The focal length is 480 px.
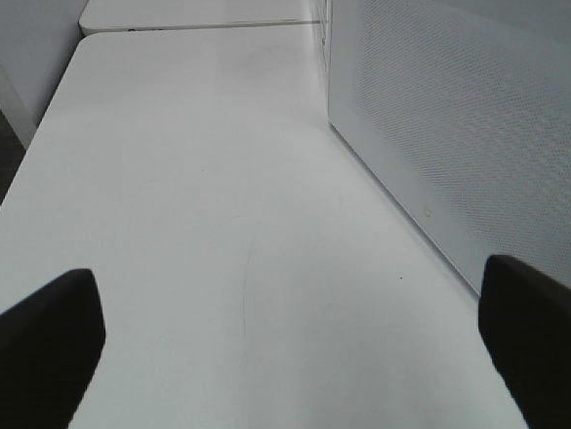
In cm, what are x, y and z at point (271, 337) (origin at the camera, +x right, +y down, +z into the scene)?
(-1.1, 10.0, 39.9)

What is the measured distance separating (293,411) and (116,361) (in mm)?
146

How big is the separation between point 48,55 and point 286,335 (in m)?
0.485

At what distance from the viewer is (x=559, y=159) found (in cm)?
27.4

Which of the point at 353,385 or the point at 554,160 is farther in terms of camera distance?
the point at 353,385

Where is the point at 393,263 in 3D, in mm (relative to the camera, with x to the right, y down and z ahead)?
(98, 44, 436)

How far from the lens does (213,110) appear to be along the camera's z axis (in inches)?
22.91

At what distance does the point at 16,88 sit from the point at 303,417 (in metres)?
0.468

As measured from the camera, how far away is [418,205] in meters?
0.443

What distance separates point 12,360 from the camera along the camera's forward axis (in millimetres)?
86

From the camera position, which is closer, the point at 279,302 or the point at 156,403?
the point at 156,403

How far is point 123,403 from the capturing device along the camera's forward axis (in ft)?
1.221

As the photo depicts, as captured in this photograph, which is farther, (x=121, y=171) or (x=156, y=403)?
(x=121, y=171)

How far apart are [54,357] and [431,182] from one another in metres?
0.354

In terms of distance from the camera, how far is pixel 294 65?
0.631 m

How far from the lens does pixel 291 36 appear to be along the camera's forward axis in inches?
26.57

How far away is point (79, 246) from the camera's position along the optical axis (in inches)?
18.30

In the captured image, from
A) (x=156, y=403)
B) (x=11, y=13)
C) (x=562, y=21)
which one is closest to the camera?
(x=562, y=21)

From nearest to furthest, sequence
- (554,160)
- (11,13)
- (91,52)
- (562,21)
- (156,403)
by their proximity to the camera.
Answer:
(562,21) < (554,160) < (156,403) < (11,13) < (91,52)

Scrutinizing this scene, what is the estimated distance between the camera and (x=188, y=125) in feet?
1.858

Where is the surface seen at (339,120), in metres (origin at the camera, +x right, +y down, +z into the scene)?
(0.059, -0.103, 0.525)

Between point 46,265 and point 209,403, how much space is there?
0.206 meters

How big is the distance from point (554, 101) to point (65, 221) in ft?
1.420
